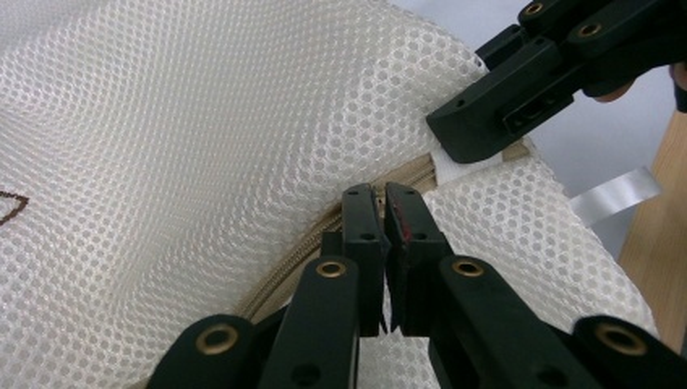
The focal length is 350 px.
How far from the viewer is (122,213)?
0.138 metres

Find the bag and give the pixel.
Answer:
(203, 138)

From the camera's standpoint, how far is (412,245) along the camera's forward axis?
73 mm

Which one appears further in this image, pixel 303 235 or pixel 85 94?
pixel 85 94

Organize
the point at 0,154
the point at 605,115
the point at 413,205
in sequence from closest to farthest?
the point at 413,205, the point at 0,154, the point at 605,115

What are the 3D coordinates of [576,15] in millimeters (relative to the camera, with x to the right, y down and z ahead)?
(79, -61, 119)

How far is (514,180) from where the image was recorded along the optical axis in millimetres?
111

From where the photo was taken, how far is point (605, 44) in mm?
100

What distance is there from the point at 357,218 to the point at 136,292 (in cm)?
8.6

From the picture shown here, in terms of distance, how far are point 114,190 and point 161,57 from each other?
0.068 metres

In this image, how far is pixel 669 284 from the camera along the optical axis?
185 millimetres

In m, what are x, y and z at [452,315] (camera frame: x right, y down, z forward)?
(0.019, 0.021, 0.061)

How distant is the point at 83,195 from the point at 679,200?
321 mm

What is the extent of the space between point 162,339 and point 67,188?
8.2cm

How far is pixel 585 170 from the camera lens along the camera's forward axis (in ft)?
0.715

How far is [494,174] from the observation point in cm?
11.1

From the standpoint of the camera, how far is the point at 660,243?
19.6 cm

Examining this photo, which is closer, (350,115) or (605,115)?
(350,115)
